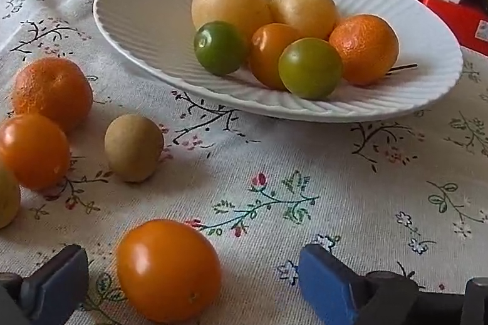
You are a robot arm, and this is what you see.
- Before the grasp: does the smooth orange fruit fit within a 7 cm grip aperture?
Options: Yes | No
- Yes
- I want to know how far the smooth orange fruit is from the camera.
Options: 28.7 cm | 13.4 cm
- 13.4 cm
